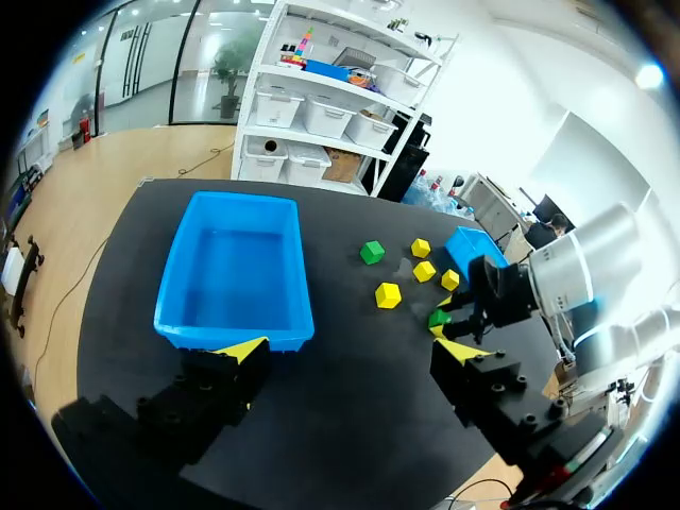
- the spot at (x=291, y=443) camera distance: 18cm
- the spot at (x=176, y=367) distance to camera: 18cm
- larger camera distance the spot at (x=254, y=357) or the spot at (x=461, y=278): The spot at (x=461, y=278)
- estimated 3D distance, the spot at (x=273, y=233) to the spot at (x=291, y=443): 32cm
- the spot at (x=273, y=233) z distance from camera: 37cm
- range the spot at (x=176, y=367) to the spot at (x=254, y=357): 20cm
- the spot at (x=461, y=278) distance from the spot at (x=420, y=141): 162cm
